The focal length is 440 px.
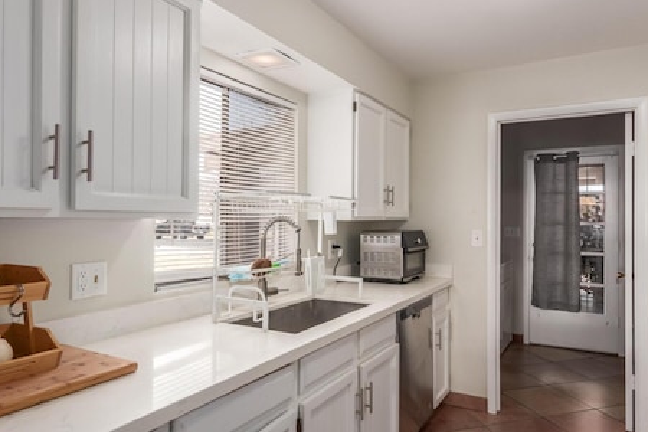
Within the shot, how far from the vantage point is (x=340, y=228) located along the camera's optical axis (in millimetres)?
2979

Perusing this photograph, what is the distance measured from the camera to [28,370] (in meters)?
1.09

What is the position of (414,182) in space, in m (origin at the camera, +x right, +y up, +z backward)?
(0.68, 0.26, -3.29)

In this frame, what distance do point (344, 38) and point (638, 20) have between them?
5.09 ft

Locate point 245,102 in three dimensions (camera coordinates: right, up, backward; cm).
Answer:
(-40, 59, -231)

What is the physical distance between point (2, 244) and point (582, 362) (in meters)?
4.27

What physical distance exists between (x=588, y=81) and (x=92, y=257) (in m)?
2.86

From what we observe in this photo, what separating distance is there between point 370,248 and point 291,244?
57cm

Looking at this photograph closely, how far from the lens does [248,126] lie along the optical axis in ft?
7.62

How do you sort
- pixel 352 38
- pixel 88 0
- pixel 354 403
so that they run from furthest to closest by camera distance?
pixel 352 38 → pixel 354 403 → pixel 88 0

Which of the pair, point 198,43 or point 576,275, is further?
point 576,275

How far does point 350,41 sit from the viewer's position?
8.09 feet

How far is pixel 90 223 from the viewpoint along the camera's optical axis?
1520mm

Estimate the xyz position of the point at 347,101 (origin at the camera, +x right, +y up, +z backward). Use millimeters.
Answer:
(145, 671, -2574)

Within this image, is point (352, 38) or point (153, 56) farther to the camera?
point (352, 38)

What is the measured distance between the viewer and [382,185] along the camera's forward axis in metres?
2.85

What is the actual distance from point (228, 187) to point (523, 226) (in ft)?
10.6

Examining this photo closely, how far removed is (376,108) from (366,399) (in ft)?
5.60

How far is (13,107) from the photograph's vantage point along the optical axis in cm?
105

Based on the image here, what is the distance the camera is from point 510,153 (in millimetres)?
4252

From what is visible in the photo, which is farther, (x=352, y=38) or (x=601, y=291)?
(x=601, y=291)

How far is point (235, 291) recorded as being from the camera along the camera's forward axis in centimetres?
206

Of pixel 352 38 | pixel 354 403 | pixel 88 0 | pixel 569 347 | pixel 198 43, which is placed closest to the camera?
pixel 88 0
